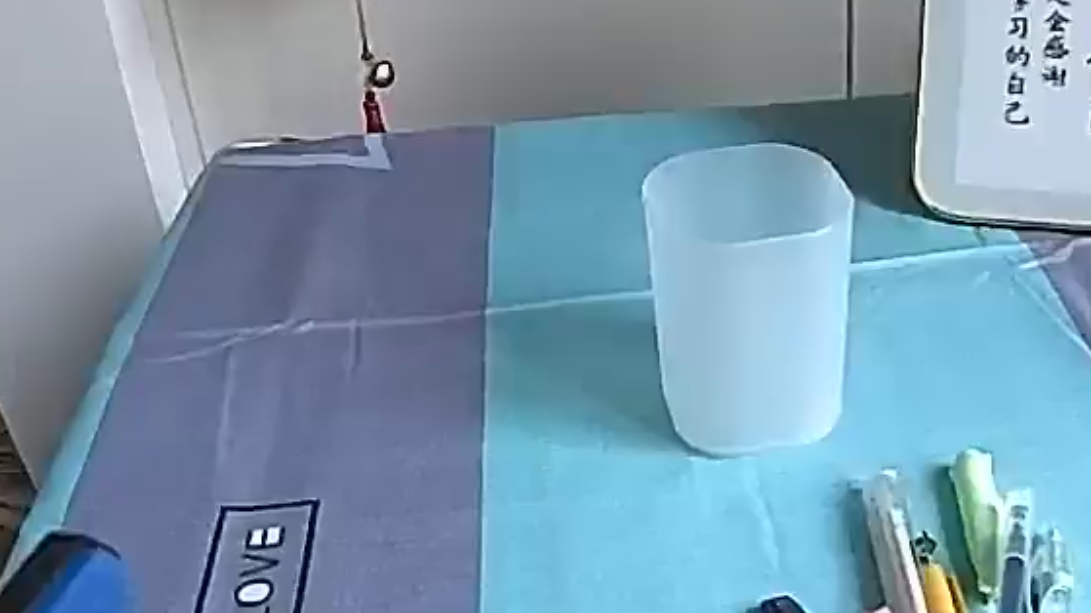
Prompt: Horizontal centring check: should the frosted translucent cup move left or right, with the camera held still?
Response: left

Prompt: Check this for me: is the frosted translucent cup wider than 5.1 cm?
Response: yes

